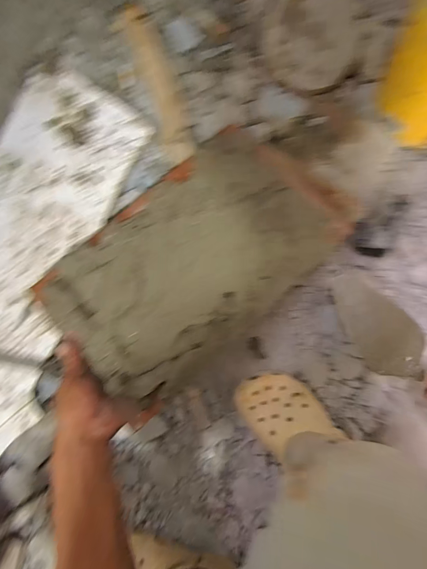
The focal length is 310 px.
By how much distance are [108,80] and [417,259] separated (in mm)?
573

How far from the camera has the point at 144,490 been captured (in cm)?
55.3

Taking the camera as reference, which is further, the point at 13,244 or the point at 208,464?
the point at 208,464

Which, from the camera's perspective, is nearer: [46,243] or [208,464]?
[46,243]

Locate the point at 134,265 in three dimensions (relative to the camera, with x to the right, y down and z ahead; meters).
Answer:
(-0.111, -0.026, 0.439)

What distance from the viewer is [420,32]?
36.8cm

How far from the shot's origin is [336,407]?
0.534m

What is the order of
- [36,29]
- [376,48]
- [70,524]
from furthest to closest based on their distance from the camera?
[376,48]
[36,29]
[70,524]

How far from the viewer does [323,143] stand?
20.63 inches

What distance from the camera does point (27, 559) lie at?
546mm

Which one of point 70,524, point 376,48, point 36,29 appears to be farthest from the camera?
point 376,48

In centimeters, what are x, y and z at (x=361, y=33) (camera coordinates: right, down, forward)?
(23.8, -40.6, 50.7)

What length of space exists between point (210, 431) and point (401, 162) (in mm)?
564

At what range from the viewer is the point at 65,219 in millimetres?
491

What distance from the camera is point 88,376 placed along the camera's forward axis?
395mm

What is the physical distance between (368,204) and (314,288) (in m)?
0.169

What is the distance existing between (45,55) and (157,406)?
53.2 centimetres

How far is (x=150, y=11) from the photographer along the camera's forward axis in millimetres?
503

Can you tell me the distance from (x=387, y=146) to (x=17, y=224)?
2.044 ft

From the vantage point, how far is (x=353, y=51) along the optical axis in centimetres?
50.7

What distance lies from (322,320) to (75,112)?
0.512 m

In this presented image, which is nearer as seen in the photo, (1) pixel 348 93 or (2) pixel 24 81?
(2) pixel 24 81

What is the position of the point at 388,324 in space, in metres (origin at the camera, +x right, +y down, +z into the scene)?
(0.245, 0.056, 0.439)
